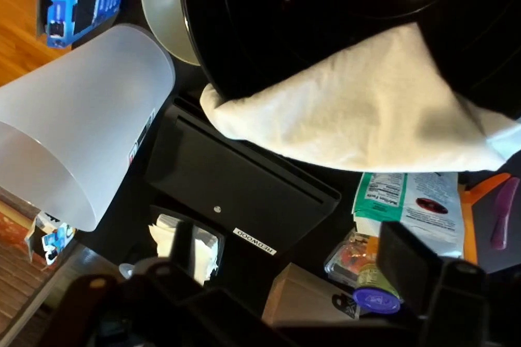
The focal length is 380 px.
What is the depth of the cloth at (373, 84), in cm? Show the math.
Physical size ≈ 12.1 cm
Edge pixels: (372, 37), (375, 172)
Apparent size = √((375 - 372)² + (172 - 37)²) = 135 px
Depth = focal length · physical size / apparent size = 380 · 12.1 / 135 = 34.1 cm
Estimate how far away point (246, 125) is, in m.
0.334
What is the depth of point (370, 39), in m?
0.343
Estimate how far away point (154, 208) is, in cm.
100.9
